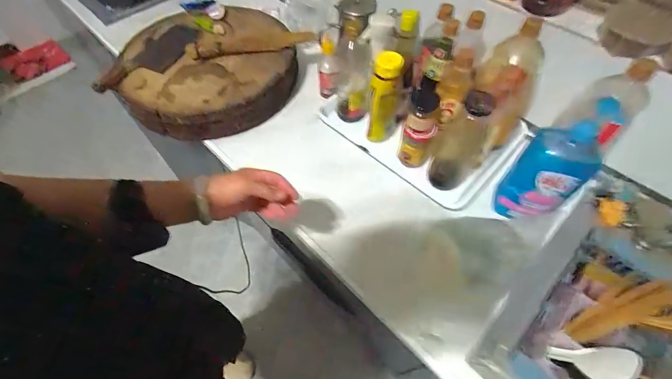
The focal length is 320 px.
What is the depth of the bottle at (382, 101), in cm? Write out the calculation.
Opposite edges: (389, 50), (381, 141)
Physical span ≈ 20.6 cm
Apparent span = √((389 − 381)² + (141 − 50)²) = 91 px
Depth = focal length × physical span / apparent span = 320 × 20.6 / 91 = 72.4 cm
